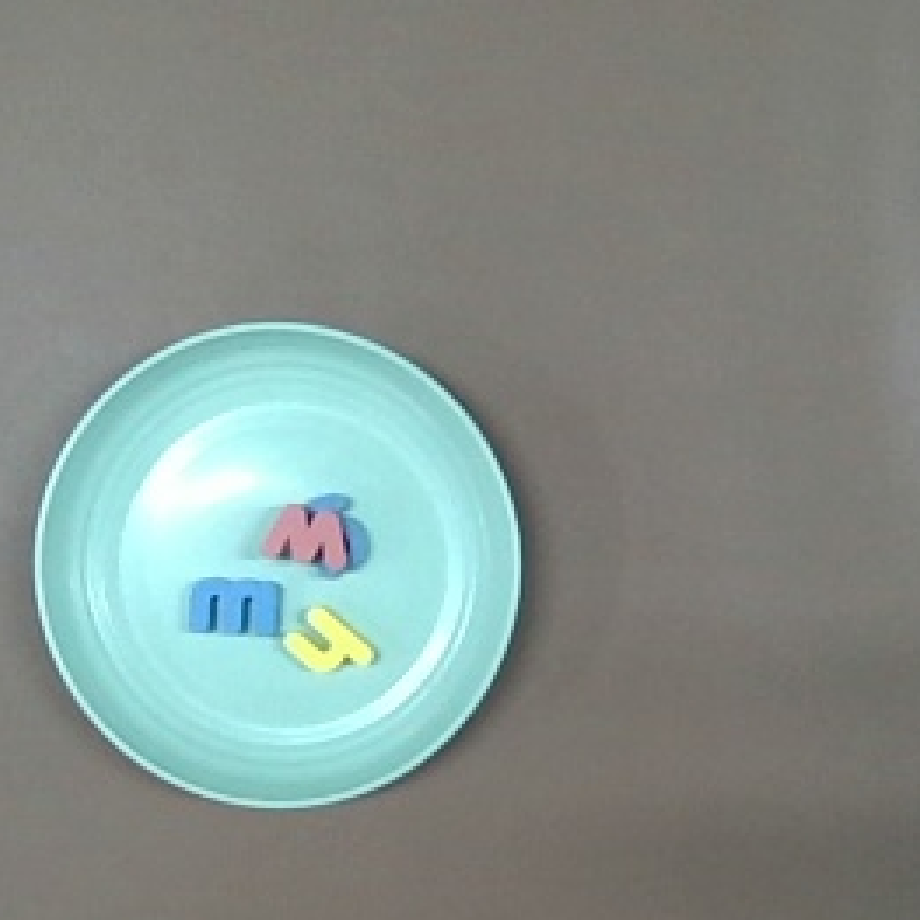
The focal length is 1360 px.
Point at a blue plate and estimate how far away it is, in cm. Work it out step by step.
Position in the image: (274, 526)
Opposite edges: (36, 564), (519, 564)
Size in pixels = 519 − 36 = 483 px
True size ≈ 20.0 cm
Depth = focal length × true size / size in pixels = 1360 × 20.0 / 483 = 56.3 cm
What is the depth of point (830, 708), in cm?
59.0
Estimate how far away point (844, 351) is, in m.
0.58
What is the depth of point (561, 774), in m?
0.59
